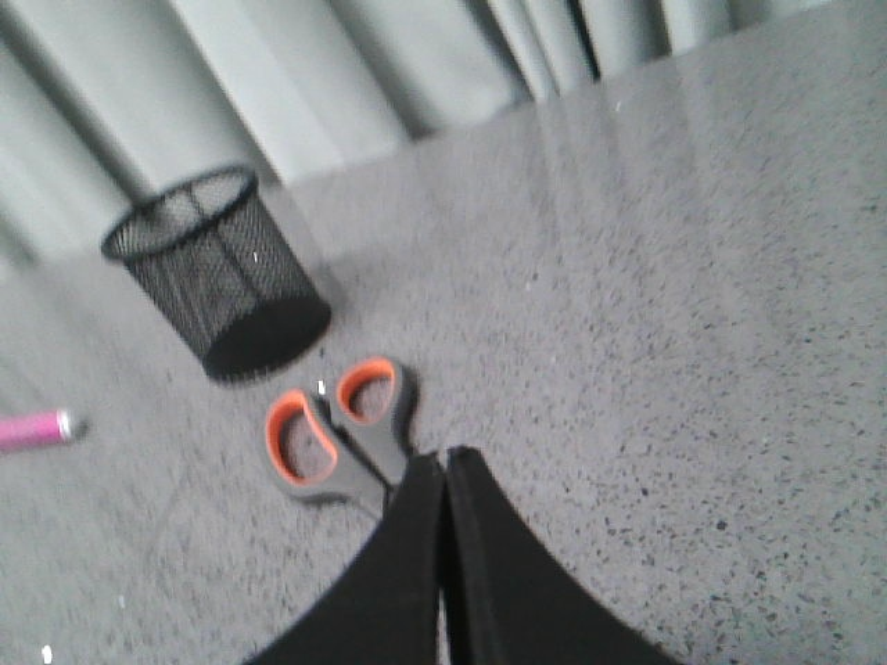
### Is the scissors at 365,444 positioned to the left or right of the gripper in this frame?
Left.

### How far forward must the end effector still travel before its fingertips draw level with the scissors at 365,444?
0.156 m.

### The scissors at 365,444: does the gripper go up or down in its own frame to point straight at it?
Down.

